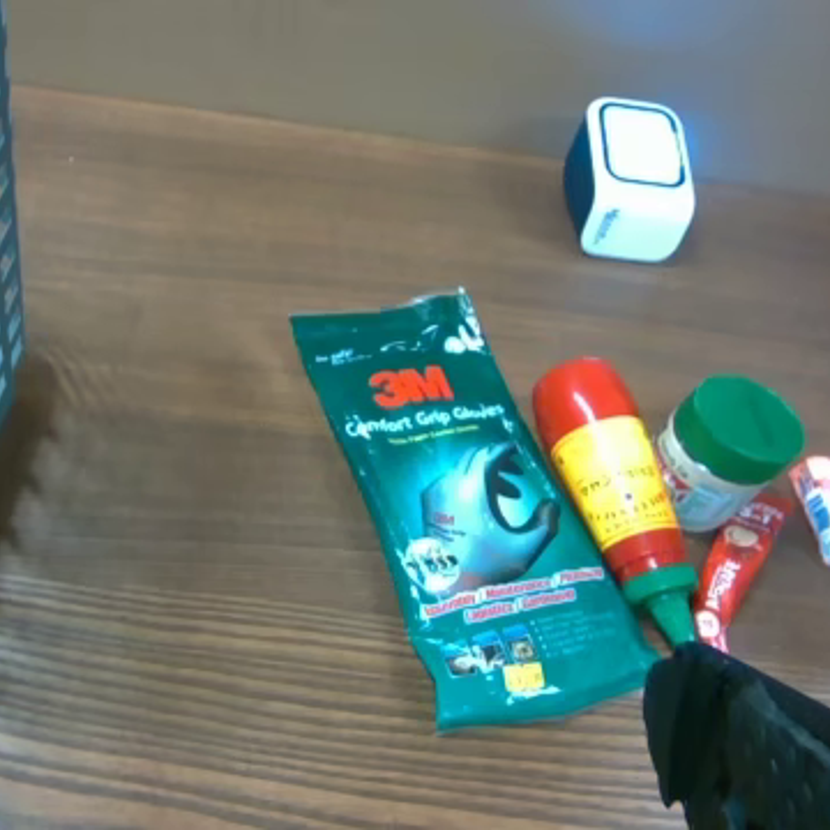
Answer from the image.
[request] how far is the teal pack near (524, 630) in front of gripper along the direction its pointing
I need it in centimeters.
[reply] 23.4cm
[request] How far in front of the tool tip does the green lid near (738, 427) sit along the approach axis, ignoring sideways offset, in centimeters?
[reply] 31.0cm
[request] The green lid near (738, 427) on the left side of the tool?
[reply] no
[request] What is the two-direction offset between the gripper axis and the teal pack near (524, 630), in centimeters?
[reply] right 11.3cm and down 20.2cm
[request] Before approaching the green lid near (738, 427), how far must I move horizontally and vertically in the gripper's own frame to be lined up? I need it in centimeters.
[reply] right 24.5cm and down 12.1cm
